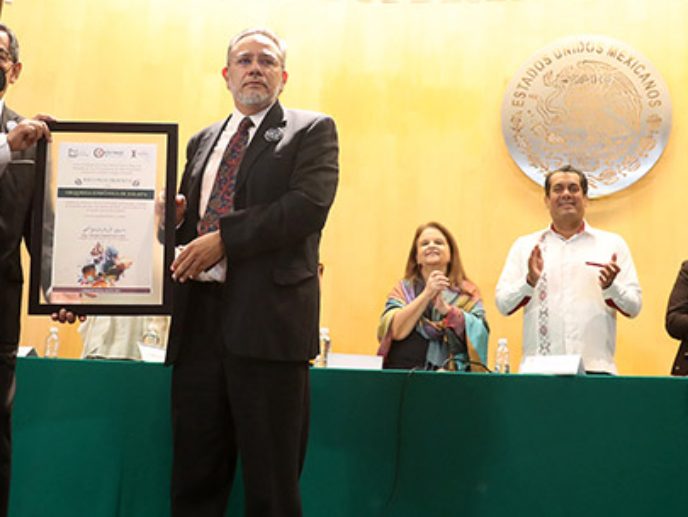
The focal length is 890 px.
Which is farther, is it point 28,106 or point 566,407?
point 28,106

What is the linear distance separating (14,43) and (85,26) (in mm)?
2926

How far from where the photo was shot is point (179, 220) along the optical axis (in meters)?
2.68

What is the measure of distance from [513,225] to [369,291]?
3.03 ft

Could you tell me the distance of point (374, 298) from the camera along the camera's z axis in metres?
5.22

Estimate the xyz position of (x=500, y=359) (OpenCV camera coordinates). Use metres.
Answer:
(0.66, 0.42, 3.71)

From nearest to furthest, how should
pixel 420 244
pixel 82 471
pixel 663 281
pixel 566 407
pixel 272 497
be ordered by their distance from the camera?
pixel 272 497, pixel 566 407, pixel 82 471, pixel 420 244, pixel 663 281

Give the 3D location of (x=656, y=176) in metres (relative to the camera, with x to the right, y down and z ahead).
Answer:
(1.76, -0.46, 4.93)

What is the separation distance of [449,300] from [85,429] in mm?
1574

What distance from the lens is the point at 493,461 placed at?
2823mm

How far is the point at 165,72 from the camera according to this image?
213 inches

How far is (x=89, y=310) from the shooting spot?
2446 millimetres

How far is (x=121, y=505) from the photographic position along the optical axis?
326 cm

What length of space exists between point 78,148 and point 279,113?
1.87 feet

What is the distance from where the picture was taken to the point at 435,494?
2.87 metres

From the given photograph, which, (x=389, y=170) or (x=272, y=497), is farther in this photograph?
(x=389, y=170)

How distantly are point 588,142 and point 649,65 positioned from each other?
56cm

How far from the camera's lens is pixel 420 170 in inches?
207

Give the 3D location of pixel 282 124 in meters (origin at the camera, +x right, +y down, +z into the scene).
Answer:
(-0.17, -0.38, 2.54)

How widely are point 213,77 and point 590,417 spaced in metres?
3.46

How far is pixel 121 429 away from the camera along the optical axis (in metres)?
3.31

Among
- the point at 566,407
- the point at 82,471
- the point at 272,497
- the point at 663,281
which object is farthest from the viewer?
the point at 663,281

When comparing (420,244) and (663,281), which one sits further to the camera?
(663,281)
